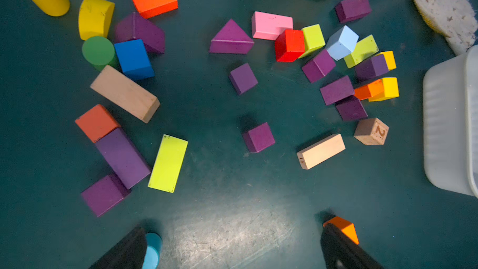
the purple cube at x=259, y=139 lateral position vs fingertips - 0.034 m to the right
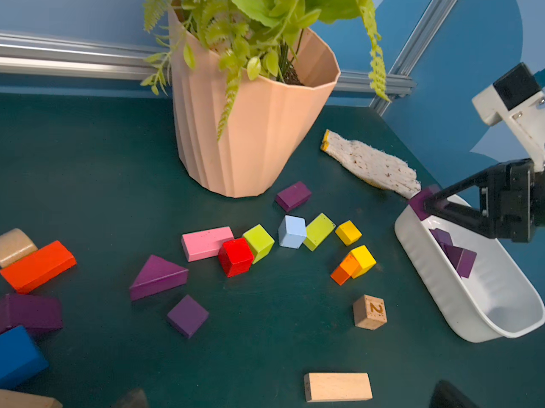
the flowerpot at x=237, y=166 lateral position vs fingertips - 0.061 m to the left
